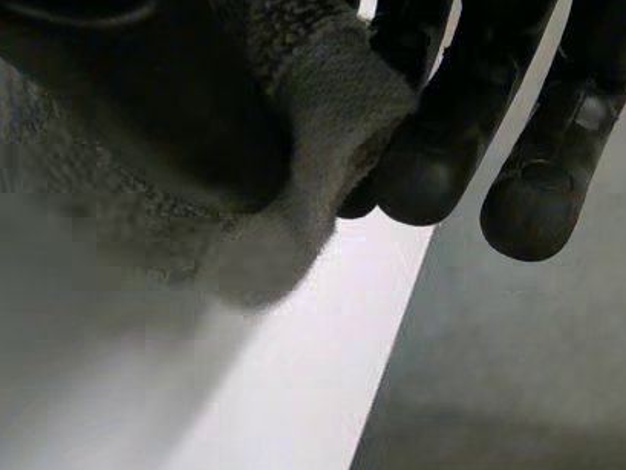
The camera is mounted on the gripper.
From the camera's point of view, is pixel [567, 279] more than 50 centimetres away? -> Yes.
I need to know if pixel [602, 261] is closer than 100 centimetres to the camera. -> Yes.
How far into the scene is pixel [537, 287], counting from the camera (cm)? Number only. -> 70.3
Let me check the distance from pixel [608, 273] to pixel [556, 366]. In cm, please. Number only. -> 15.2
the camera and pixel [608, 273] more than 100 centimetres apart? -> No.
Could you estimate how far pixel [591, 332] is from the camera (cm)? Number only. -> 71.1
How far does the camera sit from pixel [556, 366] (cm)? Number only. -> 75.0
